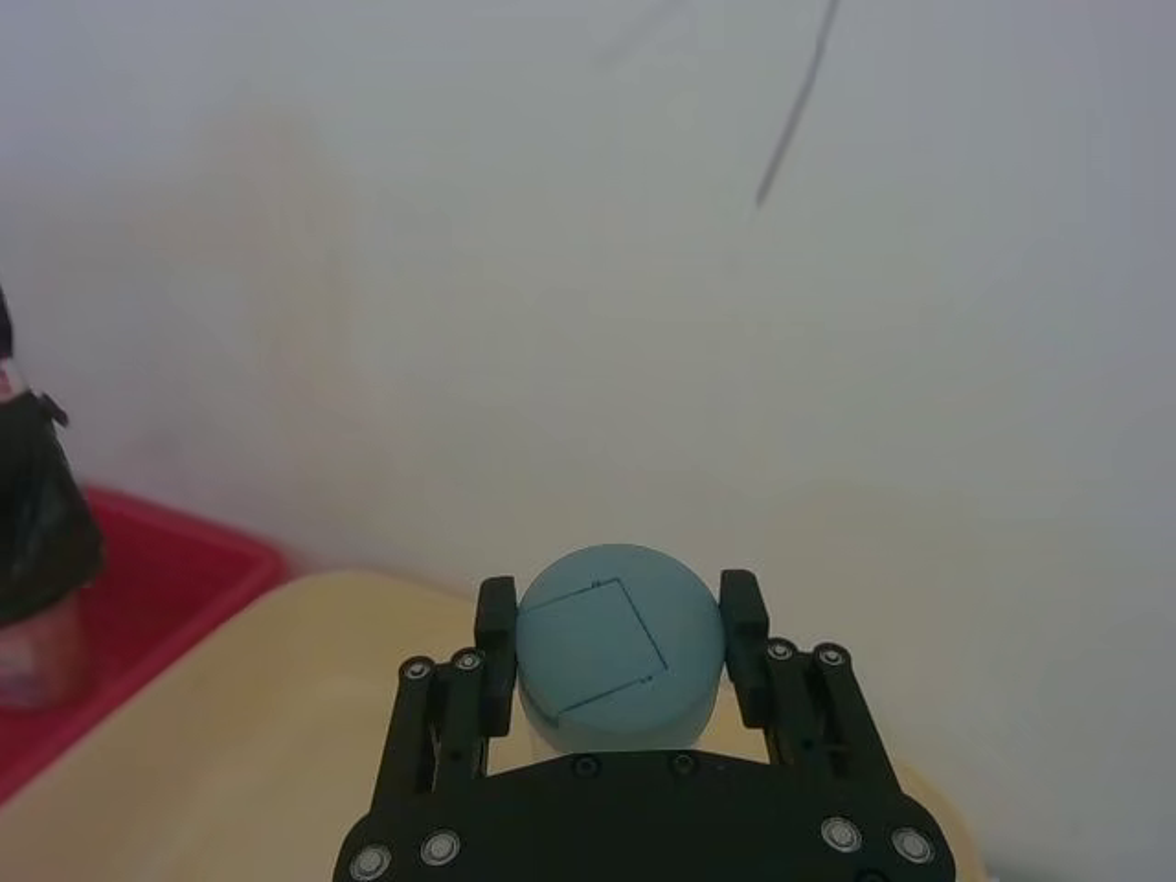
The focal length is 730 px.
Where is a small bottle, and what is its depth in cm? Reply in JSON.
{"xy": [618, 649], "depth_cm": 15.7}
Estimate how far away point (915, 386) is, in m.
0.282
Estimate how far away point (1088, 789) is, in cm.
32.9
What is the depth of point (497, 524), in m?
0.382
